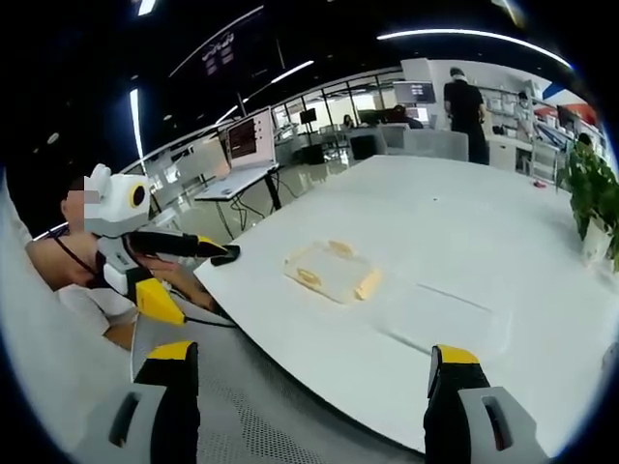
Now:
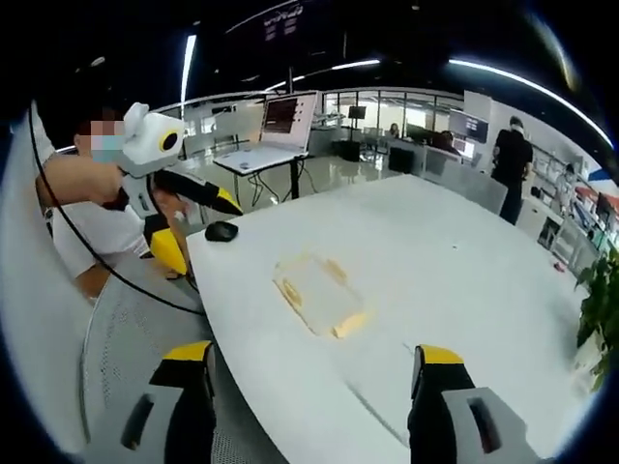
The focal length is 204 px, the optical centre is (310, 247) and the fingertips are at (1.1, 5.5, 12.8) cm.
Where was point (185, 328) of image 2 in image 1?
[223, 340]
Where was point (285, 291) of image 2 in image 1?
[301, 278]
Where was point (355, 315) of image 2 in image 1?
[368, 277]
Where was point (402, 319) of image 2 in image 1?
[410, 266]
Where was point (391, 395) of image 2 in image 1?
[422, 325]
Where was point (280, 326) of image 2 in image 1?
[306, 308]
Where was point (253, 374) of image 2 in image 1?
[297, 355]
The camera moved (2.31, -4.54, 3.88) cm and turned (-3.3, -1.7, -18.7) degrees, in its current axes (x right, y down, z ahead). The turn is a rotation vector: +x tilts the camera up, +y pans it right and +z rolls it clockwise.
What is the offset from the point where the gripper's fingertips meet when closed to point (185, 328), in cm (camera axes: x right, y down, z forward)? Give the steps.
Match in image 1: (223, 340)
Lens distortion: too large to triangulate
Depth by eye ~ 25.3 cm
Right of the camera ~ -19.2 cm
Down from the camera ~ 12.4 cm
Offset = (right, down, depth) - fingertips = (-19.2, 12.4, 25.3) - (1.1, 5.5, 12.8) = (-20.3, 6.9, 12.5) cm
Between the fingers? no
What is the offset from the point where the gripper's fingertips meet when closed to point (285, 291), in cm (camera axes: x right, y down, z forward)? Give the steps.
Match in image 1: (301, 278)
Lens distortion: small
With the camera's turn undone = (301, 278) rotated by (3.3, 1.7, 18.7) degrees = (299, 263)
Disparity in y = 263 - 291 = -28 px
Pixels from centre = 263 - 247 = 16 px
Depth = (focal length * move down - pixels from centre * move ahead) / disparity = (204 * (-4.54) - 16 * 3.88) / (-28) = (-926.16 - 62.08) / (-28) = -988.24 / (-28) = 35.3 cm
Right of the camera ~ -4.4 cm
Down from the camera ~ 7.8 cm
Offset = (right, down, depth) - fingertips = (-4.4, 7.8, 35.3) - (1.1, 5.5, 12.8) = (-5.5, 2.3, 22.5) cm
Between the fingers? no
